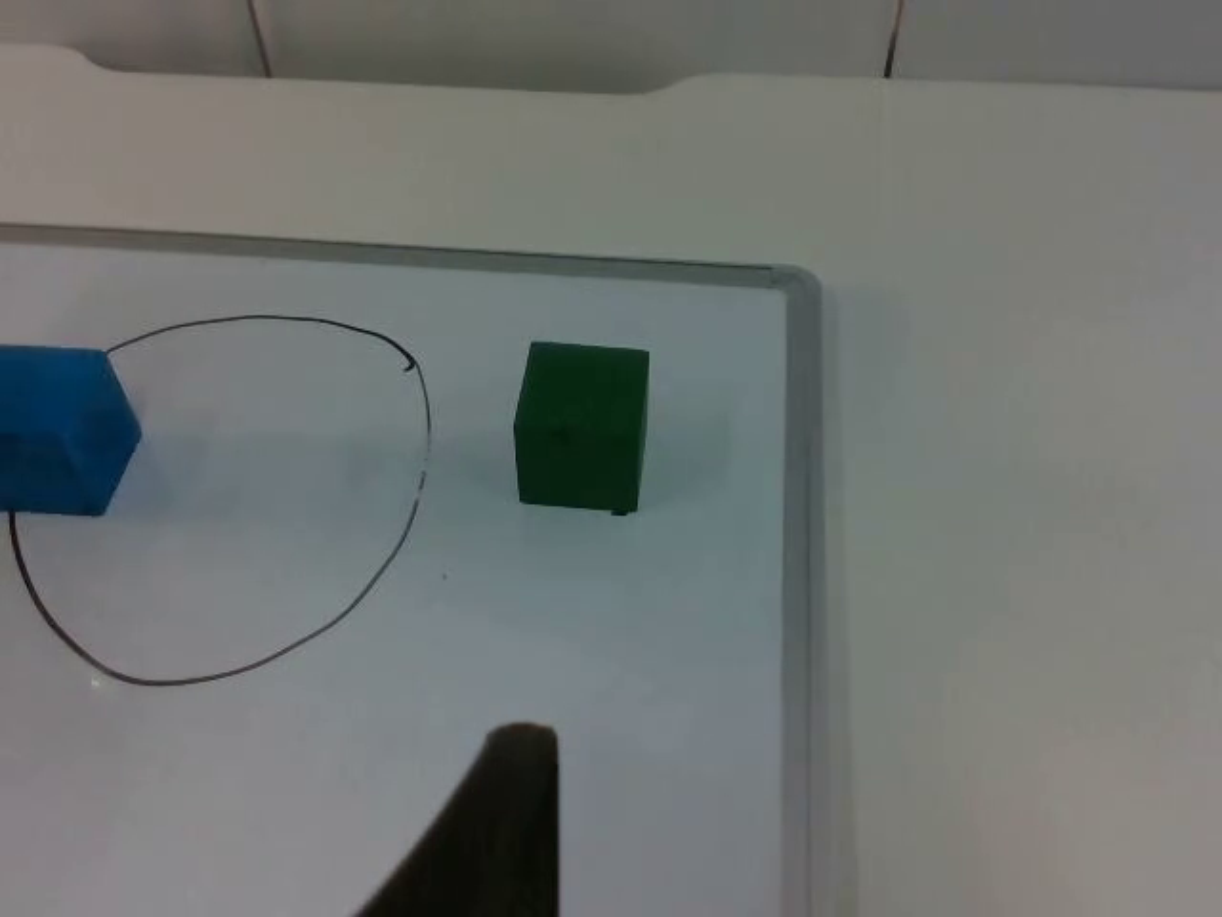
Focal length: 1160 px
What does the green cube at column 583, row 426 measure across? 5.0 centimeters
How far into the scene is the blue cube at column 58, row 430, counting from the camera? 44.5 centimeters
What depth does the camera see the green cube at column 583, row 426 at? 44.9 centimeters
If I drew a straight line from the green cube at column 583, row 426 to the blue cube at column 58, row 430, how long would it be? 19.9 centimeters
